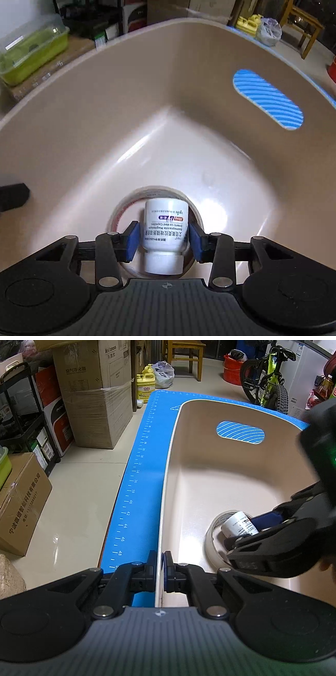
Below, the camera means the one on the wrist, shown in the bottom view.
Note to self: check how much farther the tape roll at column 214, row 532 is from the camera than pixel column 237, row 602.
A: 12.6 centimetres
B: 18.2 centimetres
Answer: B: 18.2 centimetres
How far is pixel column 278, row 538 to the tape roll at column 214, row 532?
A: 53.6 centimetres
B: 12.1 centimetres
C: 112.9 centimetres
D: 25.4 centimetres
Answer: B: 12.1 centimetres
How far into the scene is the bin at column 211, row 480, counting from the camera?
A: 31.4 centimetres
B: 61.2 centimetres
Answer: A: 31.4 centimetres
